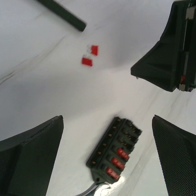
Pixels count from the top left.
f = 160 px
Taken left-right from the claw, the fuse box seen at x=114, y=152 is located 16mm right.
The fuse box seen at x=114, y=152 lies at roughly 229mm from the camera.
